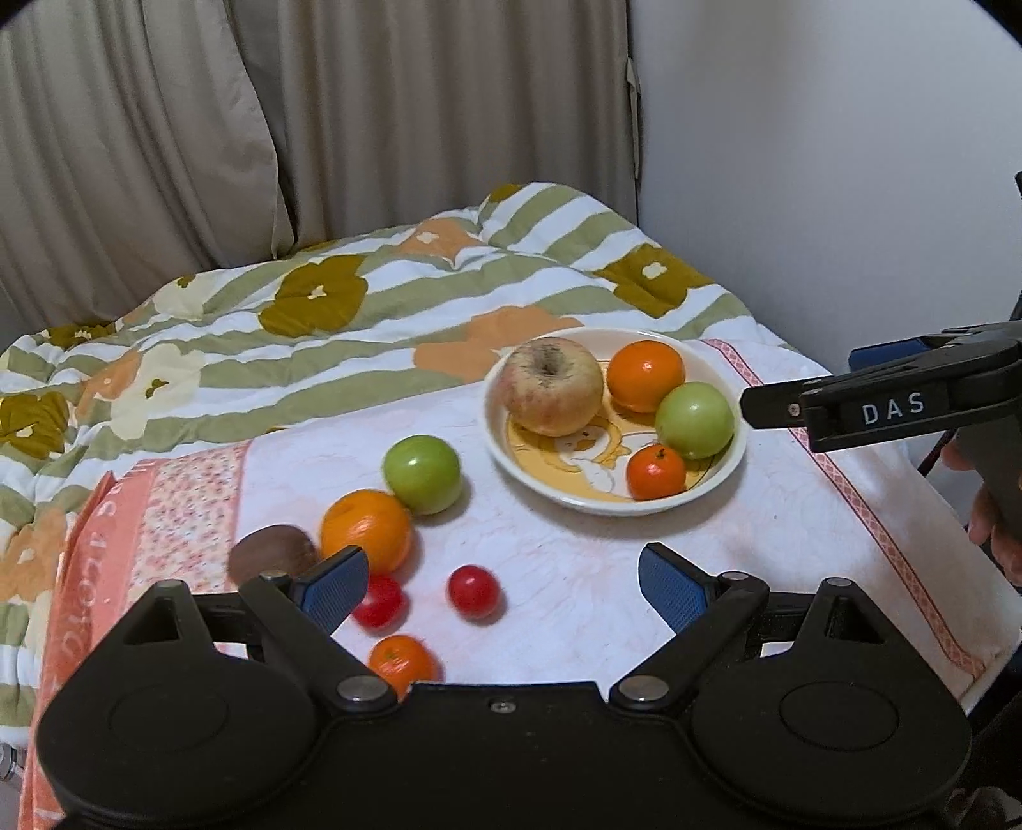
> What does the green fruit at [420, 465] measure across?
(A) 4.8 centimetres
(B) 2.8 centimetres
(A) 4.8 centimetres
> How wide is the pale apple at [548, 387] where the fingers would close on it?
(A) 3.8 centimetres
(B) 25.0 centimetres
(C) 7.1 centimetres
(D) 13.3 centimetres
(C) 7.1 centimetres
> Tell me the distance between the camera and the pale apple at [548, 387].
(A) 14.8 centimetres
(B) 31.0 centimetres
(B) 31.0 centimetres
